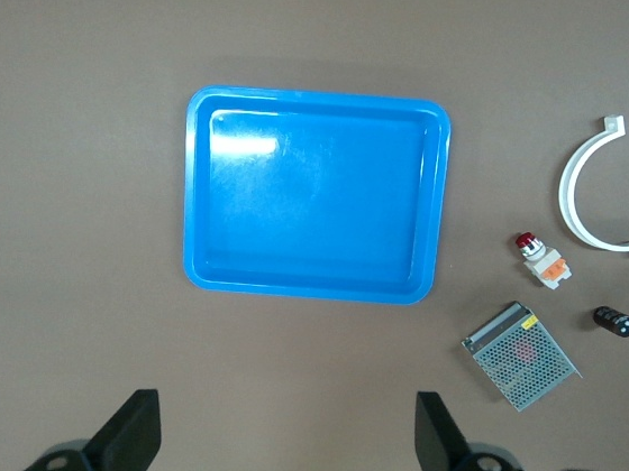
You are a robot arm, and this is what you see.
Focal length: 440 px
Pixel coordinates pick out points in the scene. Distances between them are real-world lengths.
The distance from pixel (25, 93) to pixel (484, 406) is 77.7 cm.
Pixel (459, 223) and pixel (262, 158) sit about 28.3 cm from each other.
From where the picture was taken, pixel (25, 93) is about 58.0 cm away.
